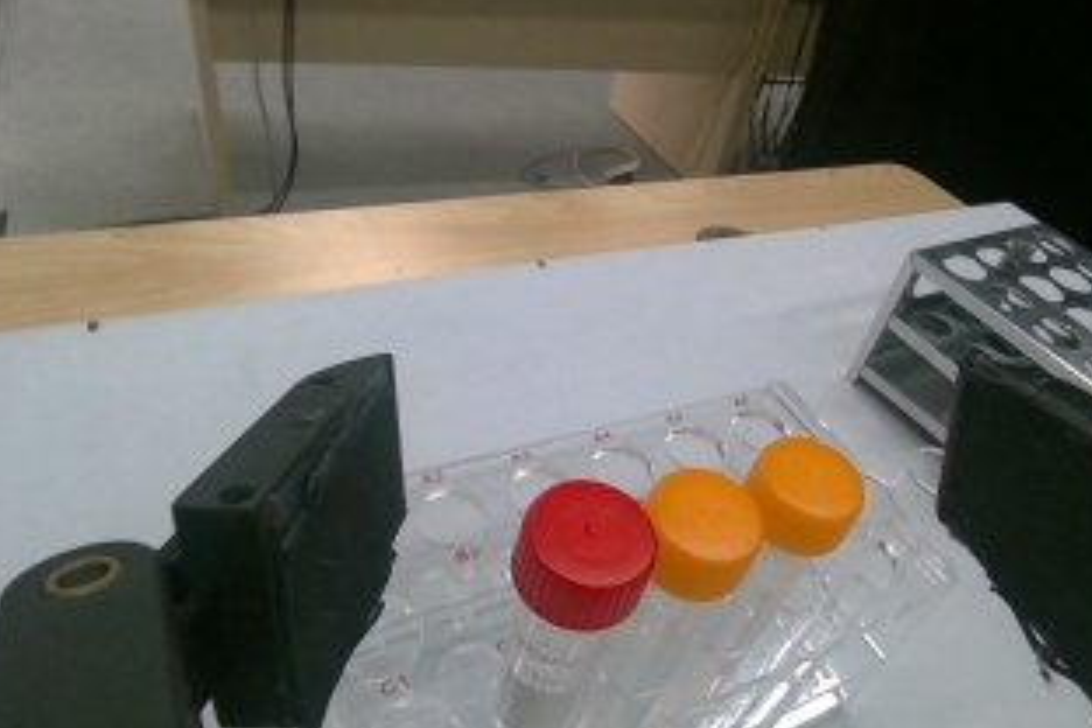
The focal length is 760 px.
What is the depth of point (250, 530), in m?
0.06
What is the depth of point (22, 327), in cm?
32.1
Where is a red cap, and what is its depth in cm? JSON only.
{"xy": [586, 540], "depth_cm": 11.2}
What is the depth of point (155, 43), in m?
2.14
